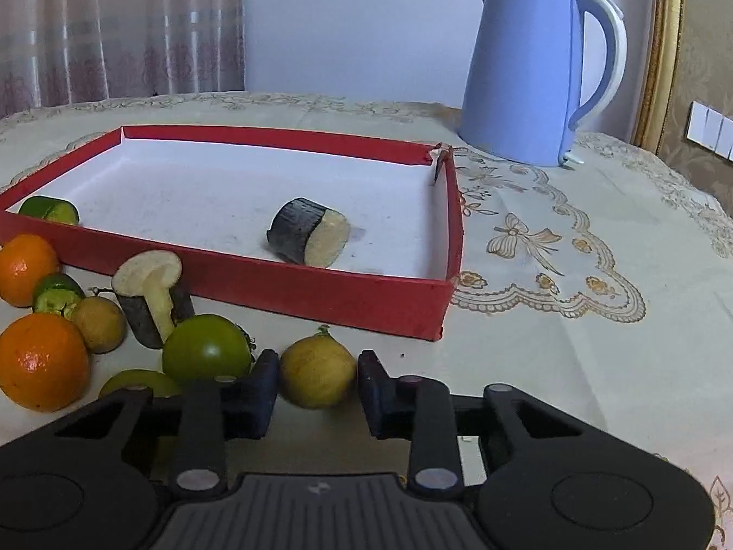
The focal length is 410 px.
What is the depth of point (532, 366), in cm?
17.3
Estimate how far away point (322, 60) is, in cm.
115.9
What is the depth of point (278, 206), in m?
0.29
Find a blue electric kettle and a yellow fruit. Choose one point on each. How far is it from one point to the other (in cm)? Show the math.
Blue electric kettle: at (533, 69), depth ≈ 37.7 cm
Yellow fruit: at (318, 372), depth ≈ 13.3 cm
Difference in the image plane ≈ 35.3 cm
Depth difference = 37.7 - 13.3 = 24.4 cm
Straight-line distance = √(difference in the image plane² + depth difference²) = √(35.3² + 24.4²) = 42.9 cm
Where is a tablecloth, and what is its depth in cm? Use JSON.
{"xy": [593, 292], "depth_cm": 22.3}
